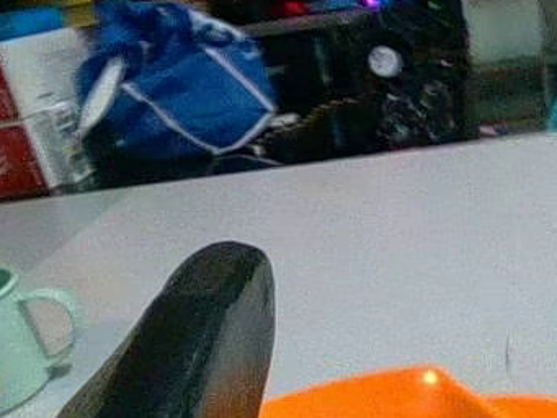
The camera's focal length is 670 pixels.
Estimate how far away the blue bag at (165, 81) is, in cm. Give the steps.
Real size ≈ 26.2 cm
Edge pixels: (77, 81), (268, 81)
Apparent size = 268 − 77 = 191 px
Depth = focal length × real size / apparent size = 670 × 26.2 / 191 = 91.9 cm
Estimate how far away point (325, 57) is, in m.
1.130
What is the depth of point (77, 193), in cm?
93.4
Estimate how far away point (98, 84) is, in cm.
90.6
